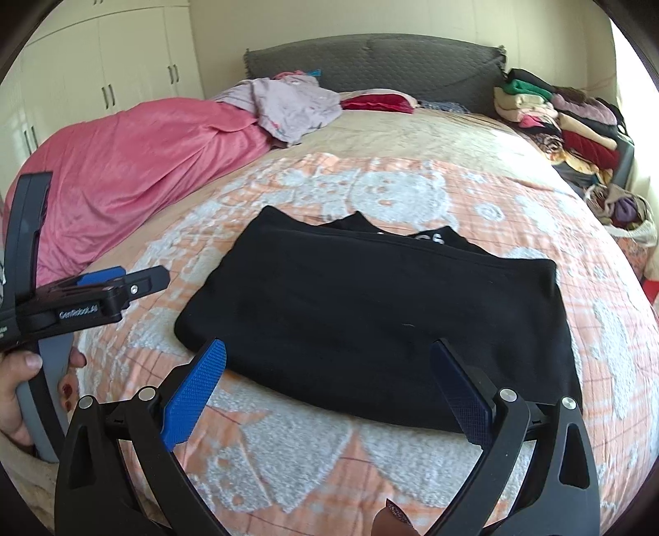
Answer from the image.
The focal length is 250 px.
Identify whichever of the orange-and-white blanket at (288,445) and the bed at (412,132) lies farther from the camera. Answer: bed
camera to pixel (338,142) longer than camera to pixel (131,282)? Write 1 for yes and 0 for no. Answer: 1
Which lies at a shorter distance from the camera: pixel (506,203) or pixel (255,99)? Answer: pixel (506,203)
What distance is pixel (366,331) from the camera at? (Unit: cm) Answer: 21.6
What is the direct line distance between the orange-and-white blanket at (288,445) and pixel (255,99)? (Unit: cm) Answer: 94.5
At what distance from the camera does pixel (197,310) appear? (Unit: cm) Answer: 24.0
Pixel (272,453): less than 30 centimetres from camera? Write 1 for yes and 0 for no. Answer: 1
